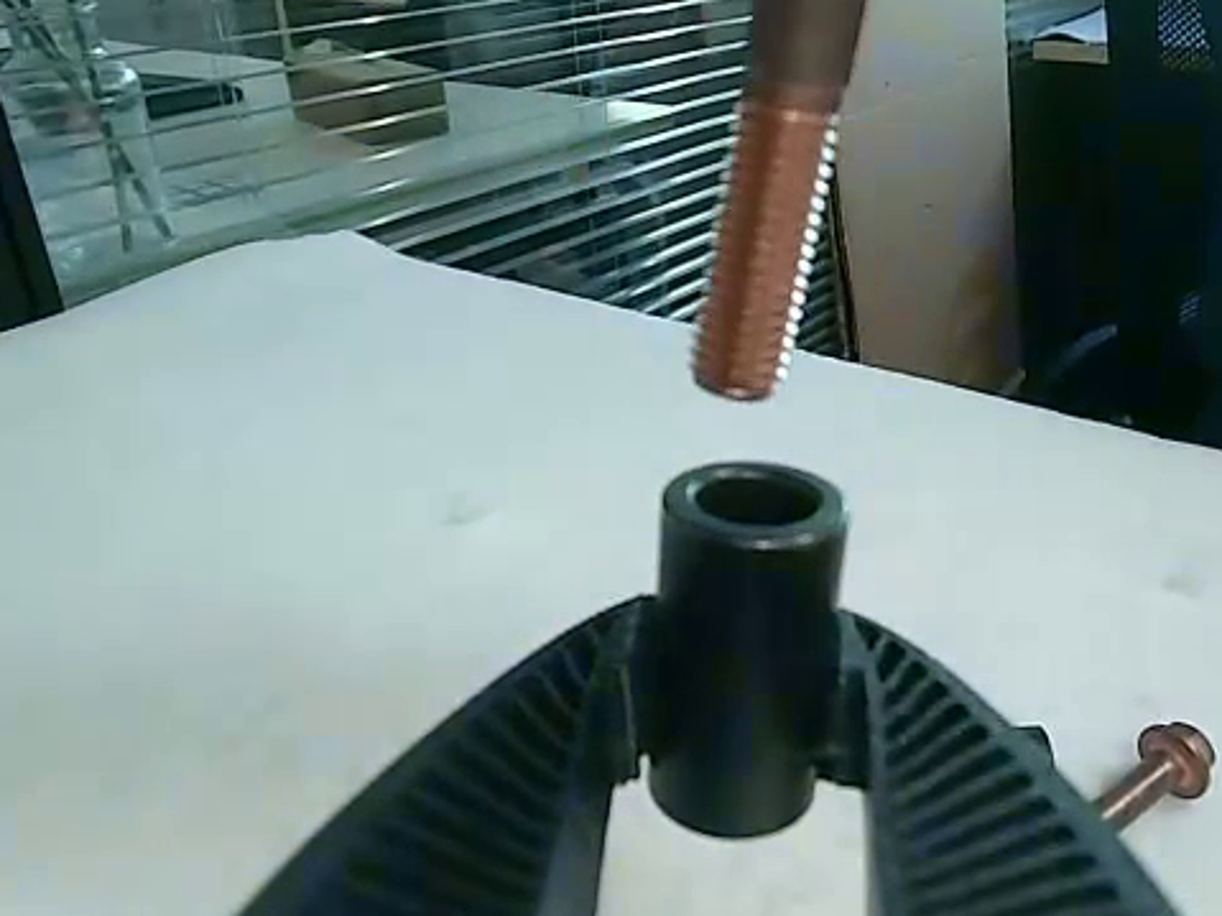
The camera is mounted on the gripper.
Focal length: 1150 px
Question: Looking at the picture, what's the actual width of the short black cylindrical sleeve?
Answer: Somewhere near 2.0 cm.

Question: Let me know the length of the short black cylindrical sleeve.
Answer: Roughly 4.2 cm at its longest.

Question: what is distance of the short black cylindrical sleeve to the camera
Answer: It's roughly 12.1 cm from the lens.

